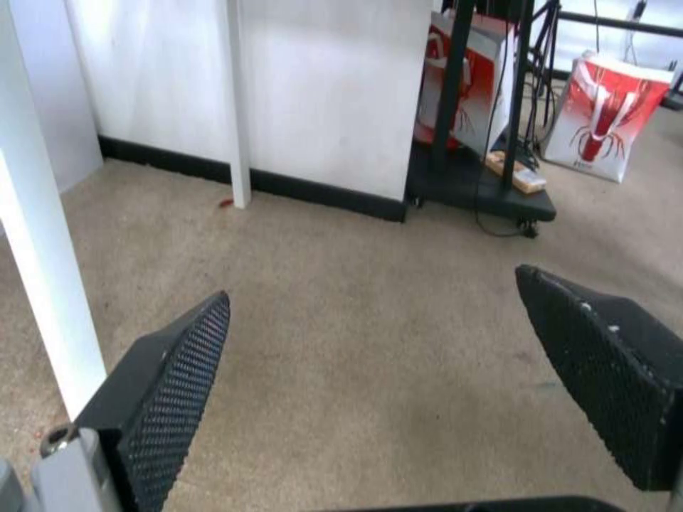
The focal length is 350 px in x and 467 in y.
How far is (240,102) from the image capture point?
83.3cm

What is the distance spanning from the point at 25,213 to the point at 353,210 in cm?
71.4

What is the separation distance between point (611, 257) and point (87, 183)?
148.3cm

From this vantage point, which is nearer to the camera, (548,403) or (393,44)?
(548,403)

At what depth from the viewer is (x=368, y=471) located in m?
0.50

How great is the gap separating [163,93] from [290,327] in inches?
25.32

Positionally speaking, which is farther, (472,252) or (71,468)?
(472,252)

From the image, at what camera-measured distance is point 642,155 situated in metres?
1.64

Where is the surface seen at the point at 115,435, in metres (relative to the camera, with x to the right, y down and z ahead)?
(-0.047, 0.026, 0.070)

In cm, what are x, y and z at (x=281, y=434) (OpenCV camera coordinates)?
(-9.4, 19.3, 52.2)

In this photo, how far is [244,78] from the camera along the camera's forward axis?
86.7 centimetres

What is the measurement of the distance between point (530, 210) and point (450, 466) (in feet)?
2.16

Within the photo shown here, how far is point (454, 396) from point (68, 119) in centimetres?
106.7

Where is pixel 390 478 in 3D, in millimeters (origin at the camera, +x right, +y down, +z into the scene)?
(67, 230, 494)

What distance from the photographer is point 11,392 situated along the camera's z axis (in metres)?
0.52

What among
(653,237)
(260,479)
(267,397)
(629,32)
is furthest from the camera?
(629,32)

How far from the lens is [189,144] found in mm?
983

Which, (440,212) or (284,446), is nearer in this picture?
(284,446)

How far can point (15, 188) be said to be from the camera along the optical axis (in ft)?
1.20

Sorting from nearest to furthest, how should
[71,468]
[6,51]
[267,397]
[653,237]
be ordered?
1. [71,468]
2. [6,51]
3. [267,397]
4. [653,237]

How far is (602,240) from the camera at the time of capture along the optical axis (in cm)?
103.9

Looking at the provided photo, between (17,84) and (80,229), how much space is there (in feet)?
1.78

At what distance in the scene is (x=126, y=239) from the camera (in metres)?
0.80
